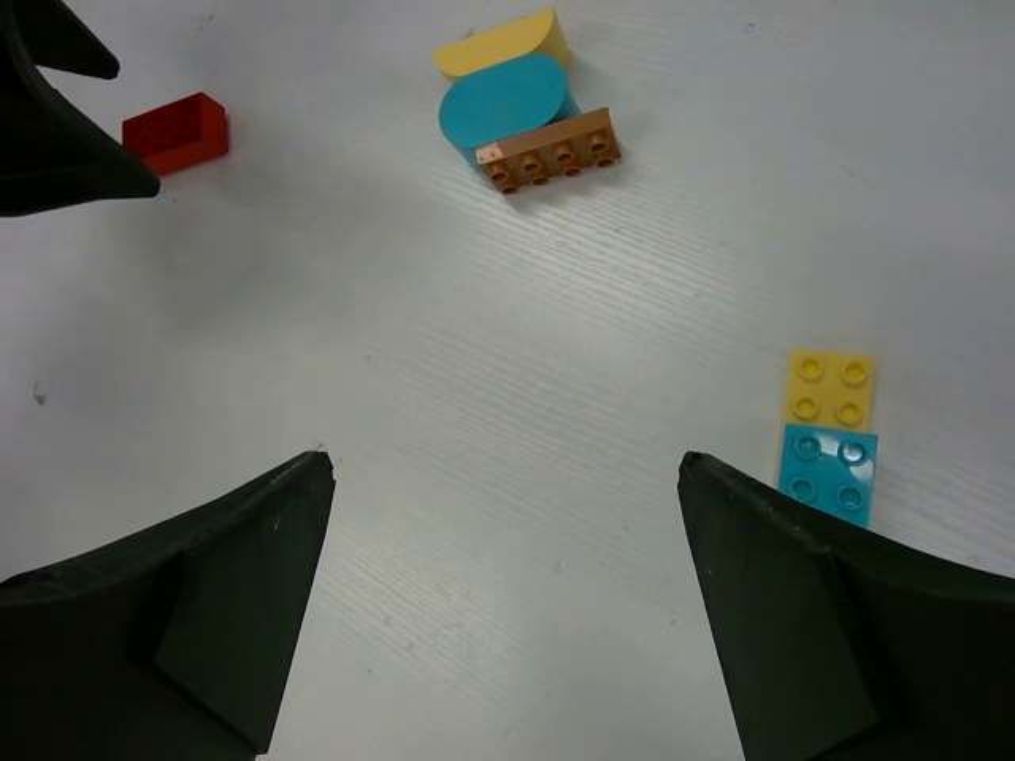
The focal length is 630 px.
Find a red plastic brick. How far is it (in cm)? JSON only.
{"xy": [184, 133], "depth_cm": 36.5}
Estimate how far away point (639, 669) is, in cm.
26.7
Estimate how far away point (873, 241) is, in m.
0.258
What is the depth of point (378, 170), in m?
0.342
